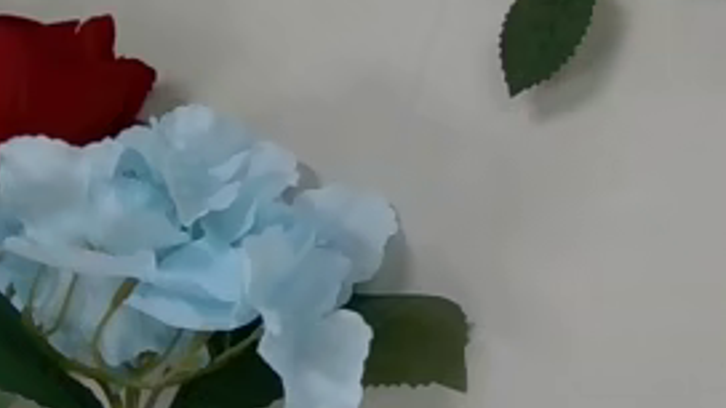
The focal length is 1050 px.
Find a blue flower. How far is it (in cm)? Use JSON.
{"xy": [113, 257], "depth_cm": 28.4}
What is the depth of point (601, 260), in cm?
30.5
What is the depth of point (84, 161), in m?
0.297
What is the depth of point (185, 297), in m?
0.280
